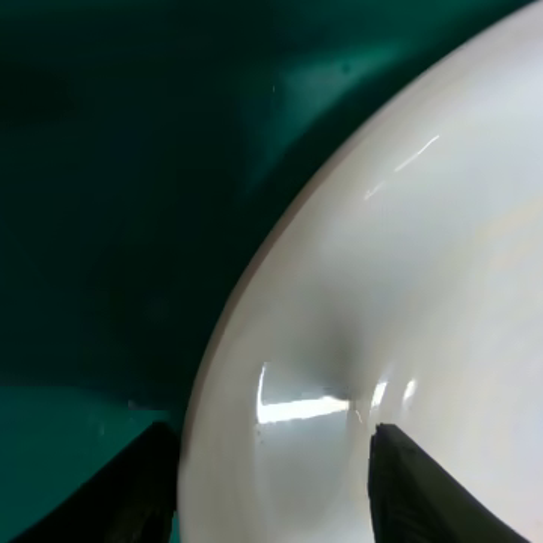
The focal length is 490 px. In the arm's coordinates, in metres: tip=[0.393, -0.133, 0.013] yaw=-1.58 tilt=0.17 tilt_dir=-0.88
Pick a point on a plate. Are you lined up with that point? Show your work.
Plate: pixel (515, 303)
Going straight down, the gripper lands at: (268, 431)
Error right in the picture ≈ 0.051 m
Error up in the picture ≈ 0.024 m
Picture right, in the arm's axes = (cos(yaw), sin(yaw)) = (cos(-1.58), sin(-1.58)) = (-0.009, -1.000)
Picture up, in the arm's axes = (-sin(yaw), cos(yaw)) = (1.000, -0.009)
Move = error right · picture right + error up · picture up = 0.051 · (-0.009, -1.000) + 0.024 · (1.000, -0.009) = (0.024, -0.051) m
Goal = tip + move = (0.393, -0.133) + (0.024, -0.051) = (0.417, -0.184) m
Length of the move = √(0.024² + (-0.051)²) = 0.056 m
Lined up (within 0.02 m)? 0.056 ≥ 0.02, so no
